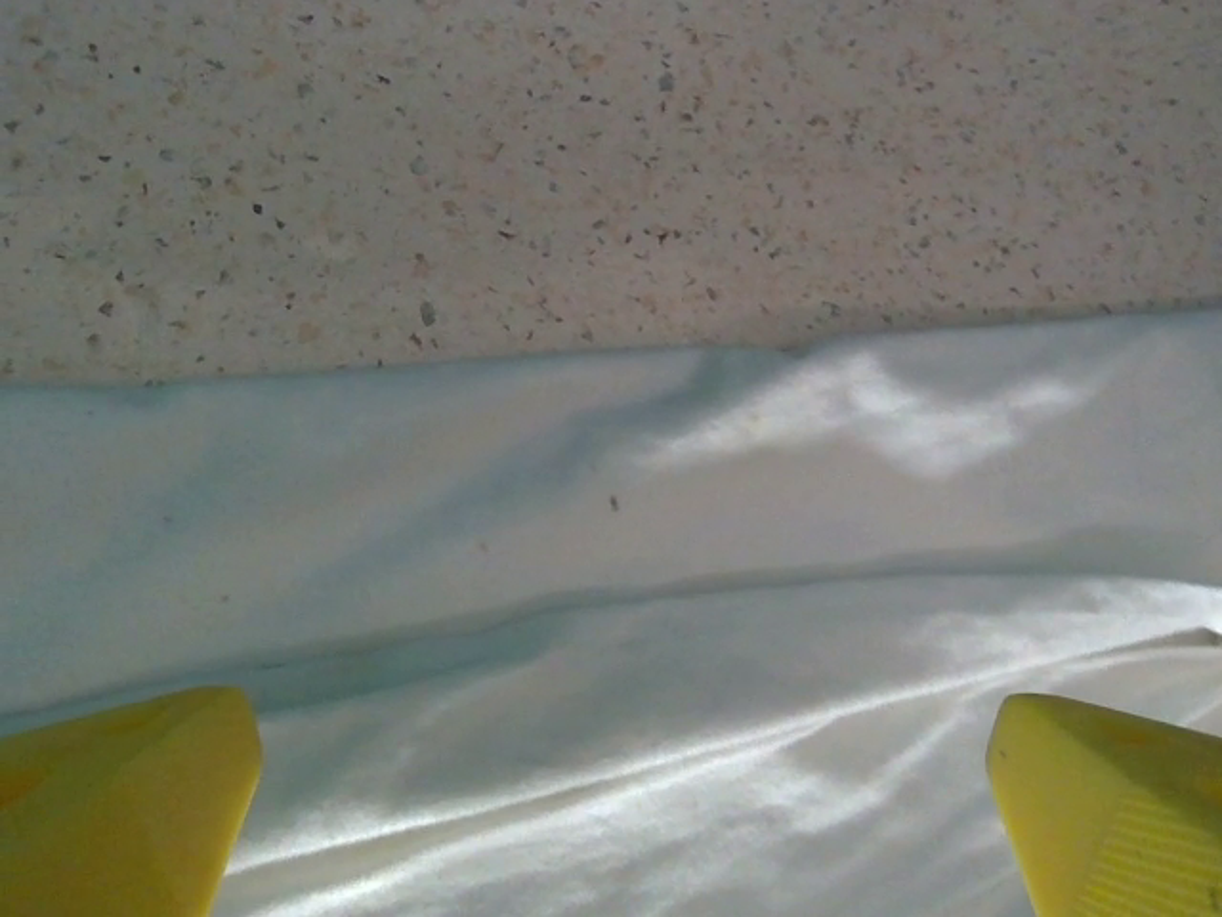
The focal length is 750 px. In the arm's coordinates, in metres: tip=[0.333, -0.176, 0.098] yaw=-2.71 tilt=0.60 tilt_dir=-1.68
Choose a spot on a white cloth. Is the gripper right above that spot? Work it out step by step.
White cloth: at (642, 635)
Where the gripper would land: (502, 616)
Offset right in the picture ≈ 0.035 m
Offset up in the picture ≈ -0.006 m
Picture right, in the arm's axes = (cos(yaw), sin(yaw)) = (cos(-2.71), sin(-2.71)) = (-0.908, -0.418)
Picture up, in the arm's axes = (-sin(yaw), cos(yaw)) = (0.418, -0.908)
Move = offset right × picture right + offset up × picture up = 0.035 × (-0.908, -0.418) + (-0.006) × (0.418, -0.908) = (-0.034, -0.009) m
Goal = tip + move = (0.333, -0.176) + (-0.034, -0.009) = (0.299, -0.185) m
Distance to move = √((-0.034)² + (-0.009)²) = 0.035 m
Lined up (within 0.02 m)? 0.035 ≥ 0.02, so no
